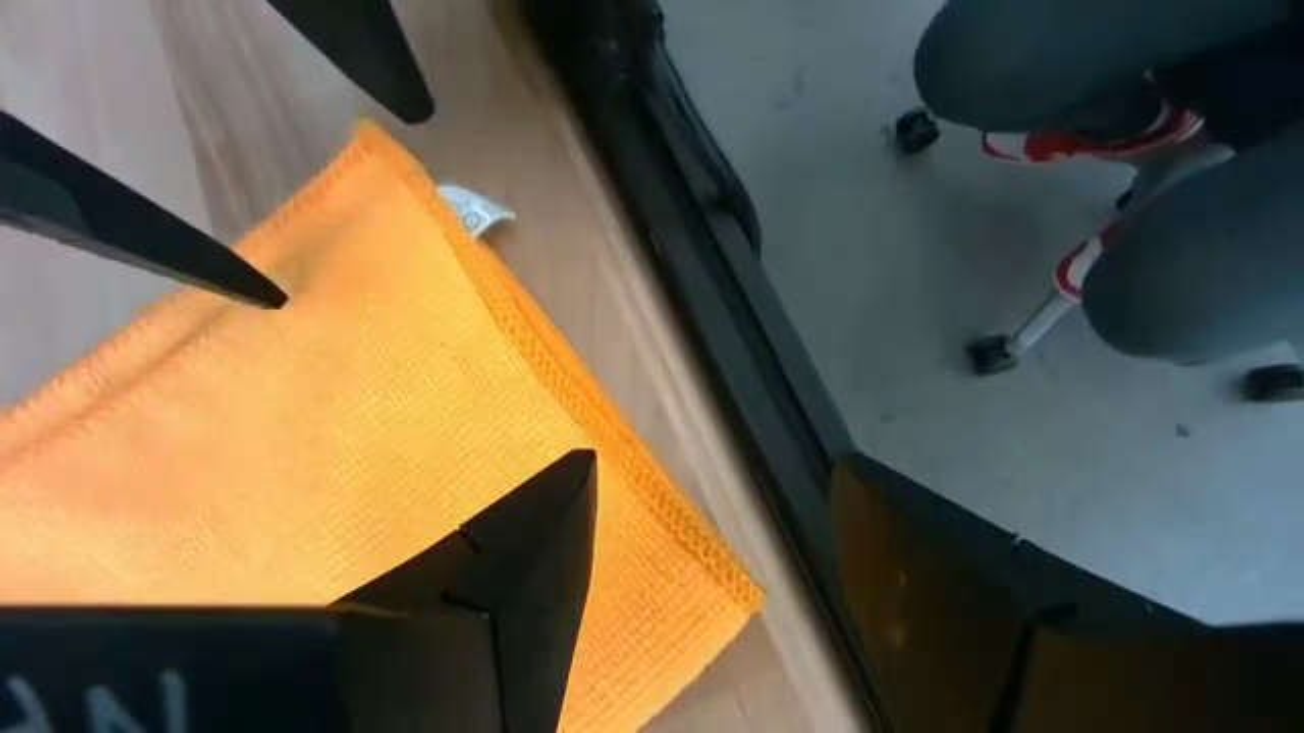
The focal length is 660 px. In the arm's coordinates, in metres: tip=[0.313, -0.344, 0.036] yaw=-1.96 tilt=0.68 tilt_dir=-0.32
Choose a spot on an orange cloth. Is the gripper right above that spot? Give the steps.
Orange cloth: at (259, 448)
Spot straight below the gripper: (713, 516)
Offset right in the picture ≈ -0.109 m
Offset up in the picture ≈ 0.017 m
Picture right, in the arm's axes = (cos(yaw), sin(yaw)) = (cos(-1.96), sin(-1.96)) = (-0.379, -0.925)
Picture up, in the arm's axes = (-sin(yaw), cos(yaw)) = (0.925, -0.379)
Move = offset right × picture right + offset up × picture up = -0.109 × (-0.379, -0.925) + 0.017 × (0.925, -0.379) = (0.057, 0.094) m
Goal = tip + move = (0.313, -0.344) + (0.057, 0.094) = (0.370, -0.250) m
Distance to move = √(0.057² + 0.094²) = 0.110 m
Lined up (within 0.02 m)? 0.110 ≥ 0.02, so no
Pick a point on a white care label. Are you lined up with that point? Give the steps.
White care label: at (481, 212)
Spot straight below the gripper: (713, 516)
Offset right in the picture ≈ -0.057 m
Offset up in the picture ≈ 0.076 m
Picture right, in the arm's axes = (cos(yaw), sin(yaw)) = (cos(-1.96), sin(-1.96)) = (-0.379, -0.925)
Picture up, in the arm's axes = (-sin(yaw), cos(yaw)) = (0.925, -0.379)
Move = offset right × picture right + offset up × picture up = -0.057 × (-0.379, -0.925) + 0.076 × (0.925, -0.379) = (0.092, 0.024) m
Goal = tip + move = (0.313, -0.344) + (0.092, 0.024) = (0.405, -0.320) m
Distance to move = √(0.092² + 0.024²) = 0.095 m
Lined up (within 0.02 m)? 0.095 ≥ 0.02, so no
